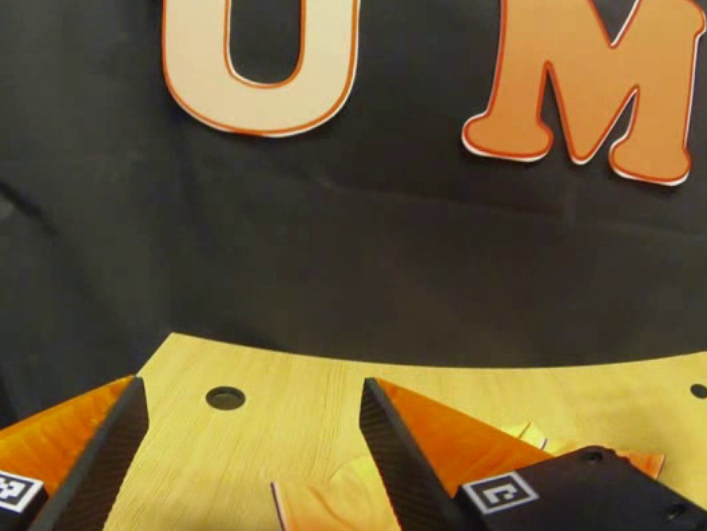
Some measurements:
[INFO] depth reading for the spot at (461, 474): 97 mm
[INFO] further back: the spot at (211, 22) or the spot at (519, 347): the spot at (519, 347)
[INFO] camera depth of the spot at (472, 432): 120 mm
